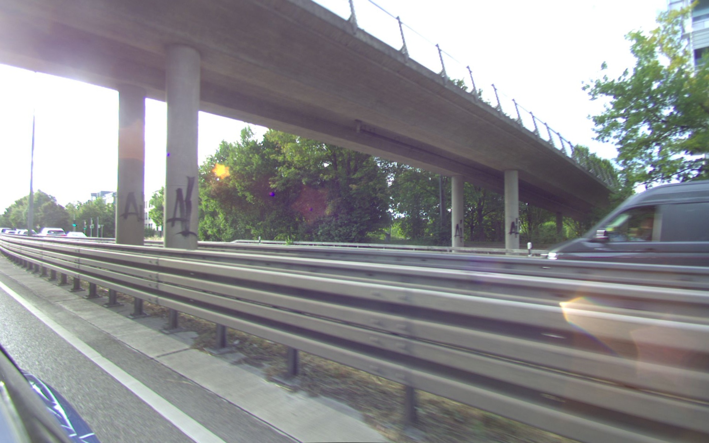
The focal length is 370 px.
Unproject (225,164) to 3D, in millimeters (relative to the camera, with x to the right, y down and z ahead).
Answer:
(-10800, -4763, 32237)

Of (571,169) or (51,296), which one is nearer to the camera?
(51,296)

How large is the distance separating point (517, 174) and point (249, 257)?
14.7 m

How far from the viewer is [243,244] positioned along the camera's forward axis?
7.18 metres

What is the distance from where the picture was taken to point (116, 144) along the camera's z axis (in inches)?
342

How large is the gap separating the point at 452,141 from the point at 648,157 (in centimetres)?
1207

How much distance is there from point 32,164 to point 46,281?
40.1ft

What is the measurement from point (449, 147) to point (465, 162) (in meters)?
4.64

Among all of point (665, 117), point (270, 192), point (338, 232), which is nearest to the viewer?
point (665, 117)

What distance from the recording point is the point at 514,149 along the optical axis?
15.9m

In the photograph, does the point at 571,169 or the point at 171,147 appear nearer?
the point at 171,147

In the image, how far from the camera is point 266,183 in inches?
1123

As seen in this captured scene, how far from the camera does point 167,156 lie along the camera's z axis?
678 cm

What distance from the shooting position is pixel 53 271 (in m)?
10.6

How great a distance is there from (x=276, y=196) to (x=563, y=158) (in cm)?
2038

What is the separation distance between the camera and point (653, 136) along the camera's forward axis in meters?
19.9

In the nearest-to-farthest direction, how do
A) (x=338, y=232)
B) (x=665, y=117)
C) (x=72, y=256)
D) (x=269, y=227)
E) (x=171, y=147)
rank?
(x=171, y=147), (x=72, y=256), (x=665, y=117), (x=338, y=232), (x=269, y=227)

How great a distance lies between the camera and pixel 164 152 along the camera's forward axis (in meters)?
6.83

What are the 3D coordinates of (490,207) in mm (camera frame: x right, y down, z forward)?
(12530, -1085, 32626)

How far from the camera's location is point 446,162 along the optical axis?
17.9 m

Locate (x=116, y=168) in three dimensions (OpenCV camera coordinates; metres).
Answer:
(-5.55, -1.21, 8.79)

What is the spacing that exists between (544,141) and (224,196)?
27609 millimetres

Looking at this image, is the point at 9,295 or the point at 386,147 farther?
the point at 386,147
